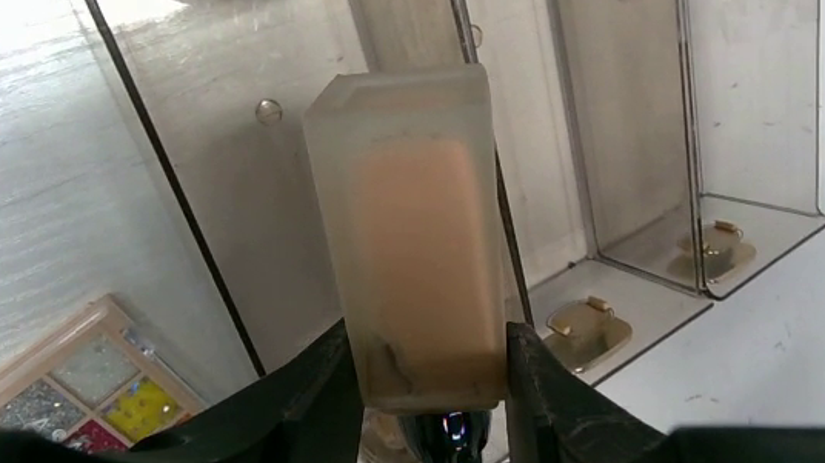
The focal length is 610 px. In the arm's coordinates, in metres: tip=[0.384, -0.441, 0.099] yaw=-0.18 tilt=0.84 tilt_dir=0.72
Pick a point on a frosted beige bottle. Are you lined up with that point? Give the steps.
Frosted beige bottle: pixel (416, 243)
Going straight down, the gripper lands at: (320, 267)
Error right in the picture ≈ -0.020 m (as if seen from straight overhead; perspective puts the point's pixel right of the landing spot)
Error up in the picture ≈ 0.030 m
Picture right, in the arm's axes = (cos(yaw), sin(yaw)) = (cos(-0.18), sin(-0.18)) = (0.984, -0.179)
Picture up, in the arm's axes = (-sin(yaw), cos(yaw)) = (0.179, 0.984)
Move = error right × picture right + error up × picture up = -0.020 × (0.984, -0.179) + 0.030 × (0.179, 0.984) = (-0.014, 0.033) m
New position = tip + move = (0.384, -0.441) + (-0.014, 0.033) = (0.370, -0.408) m
Distance to move = √((-0.014)² + 0.033²) = 0.036 m
Lined up (within 0.02 m)? 0.036 ≥ 0.02, so no
